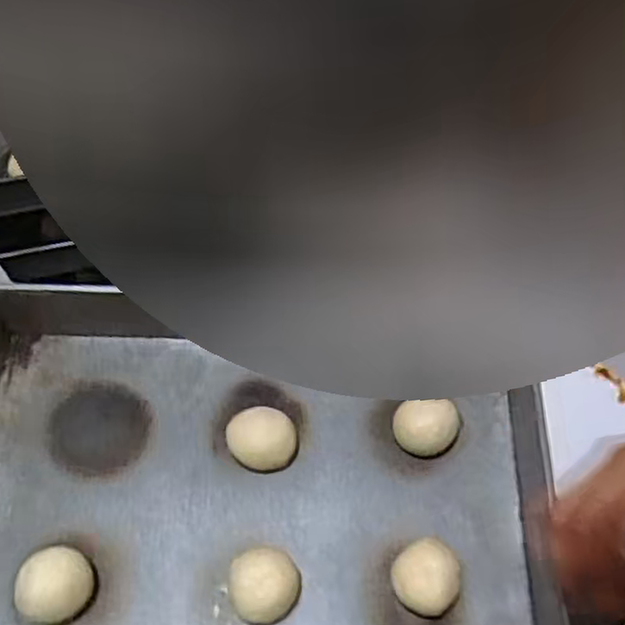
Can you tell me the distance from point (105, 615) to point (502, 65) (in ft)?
2.73

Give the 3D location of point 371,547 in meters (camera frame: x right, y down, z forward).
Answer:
(0.043, 0.170, 0.466)

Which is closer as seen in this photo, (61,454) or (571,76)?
(61,454)

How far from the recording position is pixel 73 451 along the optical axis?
0.51 m

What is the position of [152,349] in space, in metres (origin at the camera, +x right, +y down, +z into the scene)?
(-0.127, 0.033, 0.555)

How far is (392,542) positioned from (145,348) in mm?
248

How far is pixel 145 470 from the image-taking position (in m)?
0.50

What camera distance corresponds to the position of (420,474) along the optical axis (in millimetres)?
495

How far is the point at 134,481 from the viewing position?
19.54 inches

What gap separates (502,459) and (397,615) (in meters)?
0.14

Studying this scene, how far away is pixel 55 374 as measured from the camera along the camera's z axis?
53.9 centimetres

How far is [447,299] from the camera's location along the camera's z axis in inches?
22.20

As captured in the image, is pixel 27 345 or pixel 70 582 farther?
pixel 27 345

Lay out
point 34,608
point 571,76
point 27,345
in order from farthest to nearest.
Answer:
point 571,76
point 27,345
point 34,608

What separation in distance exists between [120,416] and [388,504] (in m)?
0.21

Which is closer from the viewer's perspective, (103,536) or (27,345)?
(103,536)

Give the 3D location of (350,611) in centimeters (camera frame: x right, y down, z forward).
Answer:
(2.6, 20.6, 44.4)

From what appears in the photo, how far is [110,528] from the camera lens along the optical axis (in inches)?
18.77

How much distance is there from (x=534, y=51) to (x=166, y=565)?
0.82 metres

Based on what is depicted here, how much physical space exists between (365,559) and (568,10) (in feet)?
2.53

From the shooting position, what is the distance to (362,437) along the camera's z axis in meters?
0.51

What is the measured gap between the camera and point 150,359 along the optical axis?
1.805 ft

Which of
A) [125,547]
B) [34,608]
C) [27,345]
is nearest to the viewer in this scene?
[34,608]
